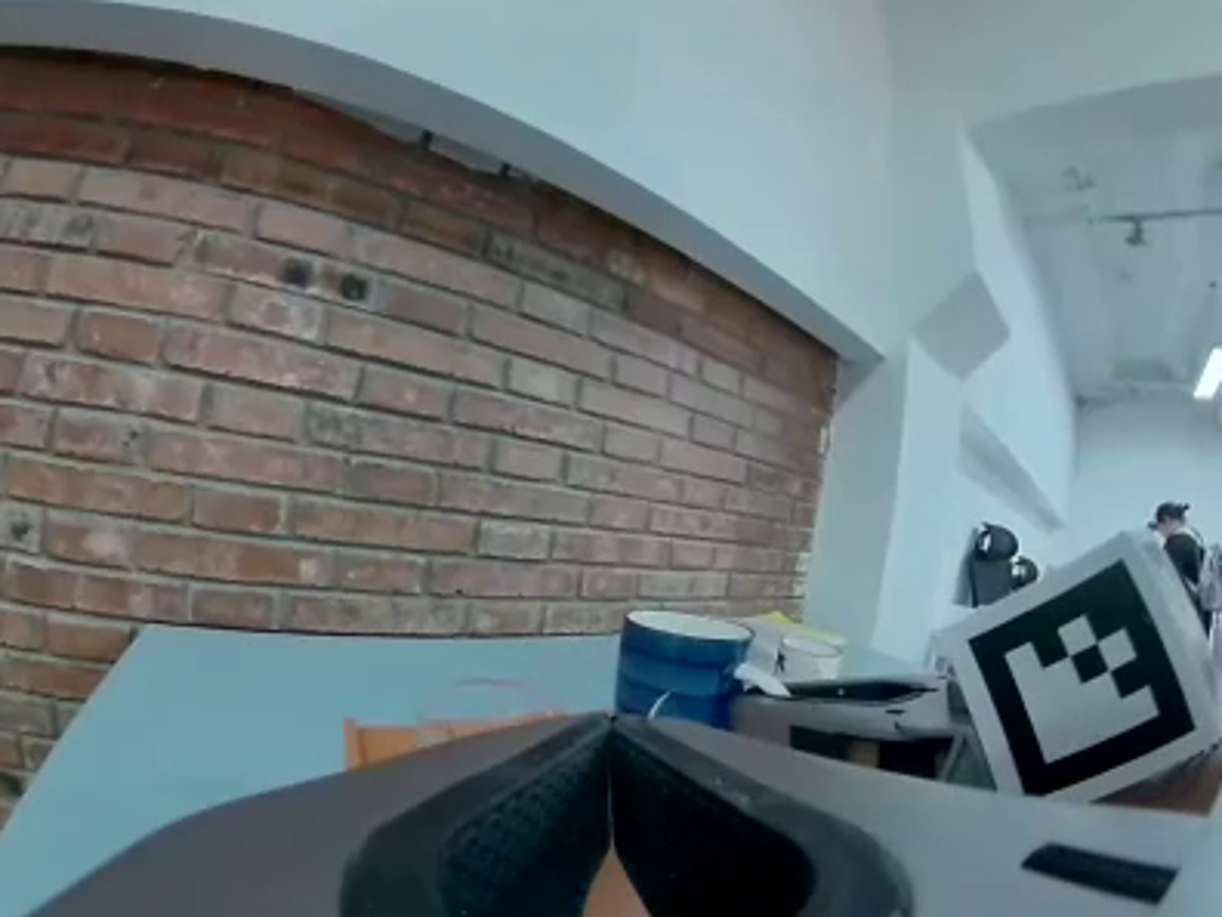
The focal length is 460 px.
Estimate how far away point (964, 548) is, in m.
1.827
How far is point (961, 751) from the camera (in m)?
0.113
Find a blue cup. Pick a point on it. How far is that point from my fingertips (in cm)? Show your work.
Where the fingertips would meet: pixel (631, 711), depth ~ 11.0 cm
Blue cup: pixel (674, 662), depth ~ 22.6 cm
Forward = object depth - fingertip depth = 22.6 - 11.0 = 11.6 cm
Right of the fingertips ~ 3.0 cm
Down from the fingertips ~ 3.0 cm
Distance = sqrt(forward**2 + right**2 + down**2) = sqrt(11.6**2 + 3.0**2 + 3.0**2) = 12.4 cm
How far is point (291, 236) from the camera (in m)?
0.458
